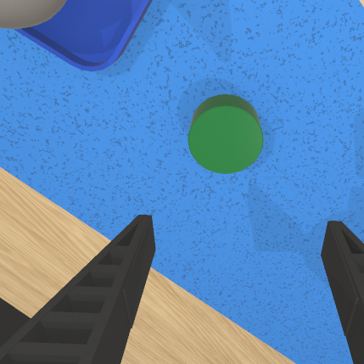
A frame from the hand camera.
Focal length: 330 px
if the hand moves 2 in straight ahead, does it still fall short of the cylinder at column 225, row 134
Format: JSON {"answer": true}
